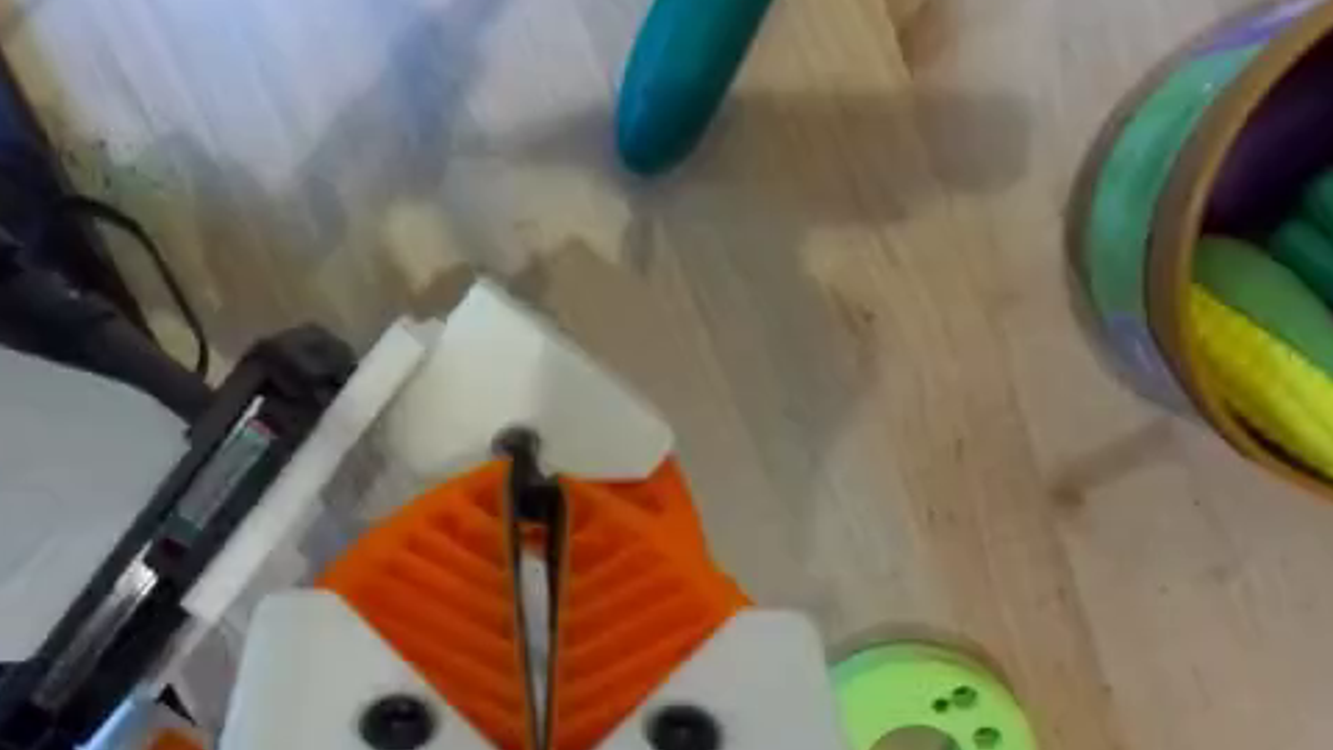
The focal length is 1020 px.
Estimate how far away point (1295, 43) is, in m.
0.23
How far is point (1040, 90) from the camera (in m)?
0.33
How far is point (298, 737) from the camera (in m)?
0.14
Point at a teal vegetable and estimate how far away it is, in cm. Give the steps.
Position in the image: (695, 54)
Opposite edges: (637, 38), (729, 84)
Apparent size = √((729 − 637)² + (84 − 38)²) = 103 px
Physical size ≈ 3.2 cm
Distance = focal length × physical size ÷ apparent size = 1020 × 3.2 ÷ 103 = 31.7 cm
